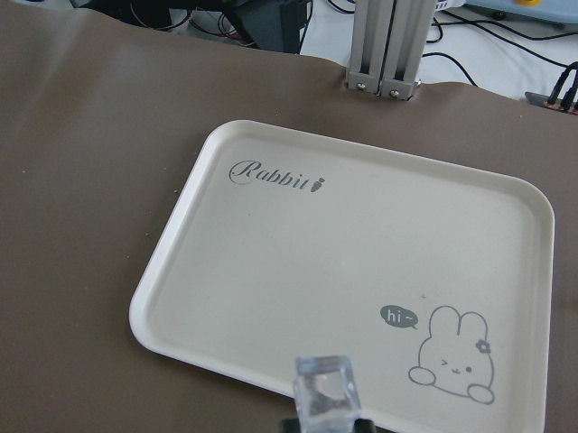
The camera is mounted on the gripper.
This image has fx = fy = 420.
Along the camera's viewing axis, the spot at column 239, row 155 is 16 inches out.
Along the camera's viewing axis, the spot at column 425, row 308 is 13 inches out.
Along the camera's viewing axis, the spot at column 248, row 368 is 12 inches out.
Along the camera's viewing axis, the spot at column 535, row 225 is 14 inches out.
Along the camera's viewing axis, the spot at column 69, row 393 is 12 inches out.
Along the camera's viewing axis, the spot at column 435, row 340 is 12 inches out.
